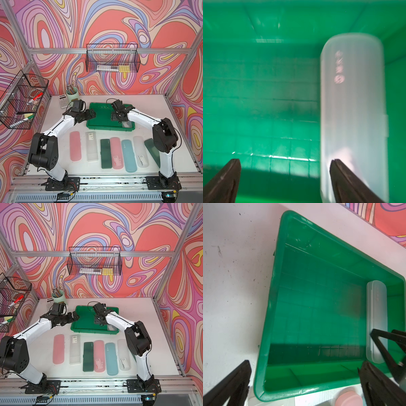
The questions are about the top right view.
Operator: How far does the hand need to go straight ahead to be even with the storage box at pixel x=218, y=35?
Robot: about 0.125 m
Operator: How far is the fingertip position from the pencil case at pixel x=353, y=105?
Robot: about 0.107 m
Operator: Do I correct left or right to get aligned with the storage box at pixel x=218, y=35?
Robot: left
